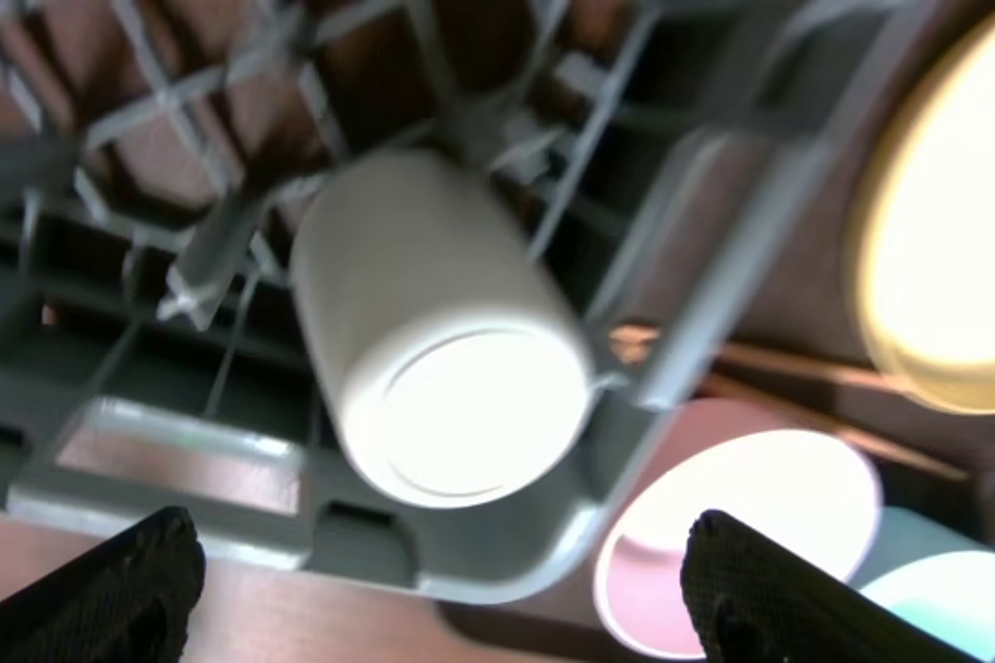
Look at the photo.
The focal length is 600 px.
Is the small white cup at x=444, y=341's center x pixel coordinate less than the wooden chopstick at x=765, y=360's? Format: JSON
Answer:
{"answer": "yes"}
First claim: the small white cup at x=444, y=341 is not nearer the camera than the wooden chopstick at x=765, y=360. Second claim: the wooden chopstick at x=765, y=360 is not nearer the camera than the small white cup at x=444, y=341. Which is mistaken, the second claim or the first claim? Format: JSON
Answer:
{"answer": "the first claim"}
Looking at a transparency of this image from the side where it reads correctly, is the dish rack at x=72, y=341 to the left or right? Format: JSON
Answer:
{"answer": "left"}
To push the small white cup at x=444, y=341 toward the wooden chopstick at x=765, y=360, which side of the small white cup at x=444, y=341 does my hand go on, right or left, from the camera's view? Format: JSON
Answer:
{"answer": "left"}
